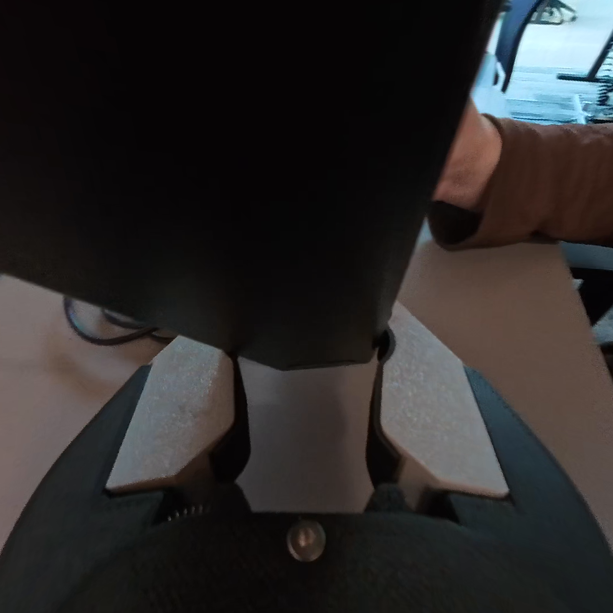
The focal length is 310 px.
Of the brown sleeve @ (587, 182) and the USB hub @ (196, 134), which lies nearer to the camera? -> I'd say the USB hub.
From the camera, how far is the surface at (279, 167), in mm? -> Somewhere near 44 millimeters.
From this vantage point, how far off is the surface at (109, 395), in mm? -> The camera is 188 millimeters from the surface at (109, 395).
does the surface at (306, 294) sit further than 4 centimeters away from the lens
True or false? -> true
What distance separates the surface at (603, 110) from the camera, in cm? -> That's 233.8 centimeters.
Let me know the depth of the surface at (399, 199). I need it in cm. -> Depth: 4.9 centimeters.
